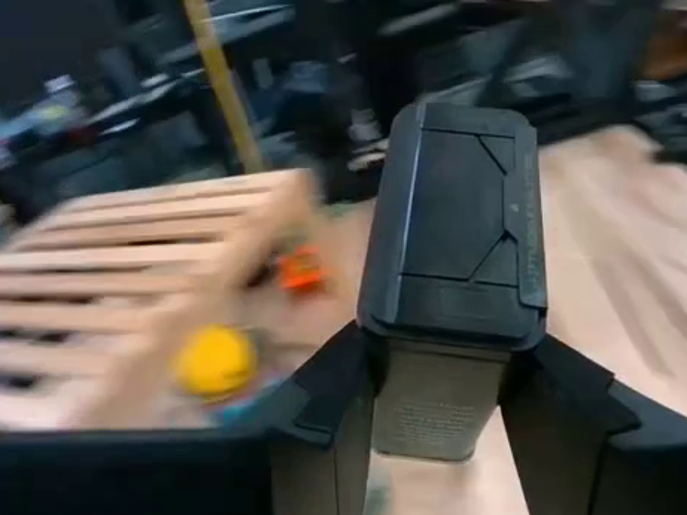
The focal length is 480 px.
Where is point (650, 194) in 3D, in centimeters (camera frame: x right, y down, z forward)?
(29.8, -6.2, 43.7)

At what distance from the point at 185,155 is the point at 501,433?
3.07m

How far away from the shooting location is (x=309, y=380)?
74mm

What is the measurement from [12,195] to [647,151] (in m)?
2.11

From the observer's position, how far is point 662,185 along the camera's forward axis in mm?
441

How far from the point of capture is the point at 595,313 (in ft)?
1.14

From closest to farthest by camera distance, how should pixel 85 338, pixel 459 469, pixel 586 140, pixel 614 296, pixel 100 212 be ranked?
pixel 85 338, pixel 459 469, pixel 614 296, pixel 100 212, pixel 586 140

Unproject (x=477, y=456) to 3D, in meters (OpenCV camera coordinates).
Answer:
(0.085, 0.126, 0.296)

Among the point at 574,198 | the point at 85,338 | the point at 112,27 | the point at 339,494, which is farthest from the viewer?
the point at 112,27

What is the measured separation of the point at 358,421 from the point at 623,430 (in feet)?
0.11

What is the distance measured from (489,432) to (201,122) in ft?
6.44

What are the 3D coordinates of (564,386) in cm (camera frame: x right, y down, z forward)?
(3.3, 1.9, 6.9)

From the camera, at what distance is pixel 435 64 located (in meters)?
0.89

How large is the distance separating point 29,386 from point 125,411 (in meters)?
0.05

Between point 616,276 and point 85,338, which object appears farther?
point 616,276

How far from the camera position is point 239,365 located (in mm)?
361

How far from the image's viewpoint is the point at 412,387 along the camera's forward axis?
92 mm

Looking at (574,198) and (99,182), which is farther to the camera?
(99,182)

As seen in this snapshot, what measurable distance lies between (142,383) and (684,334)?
0.33 meters

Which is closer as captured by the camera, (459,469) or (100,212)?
(459,469)

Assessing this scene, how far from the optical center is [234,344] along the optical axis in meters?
0.37

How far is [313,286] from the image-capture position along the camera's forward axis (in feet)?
1.69

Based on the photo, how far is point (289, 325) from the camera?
48.5cm
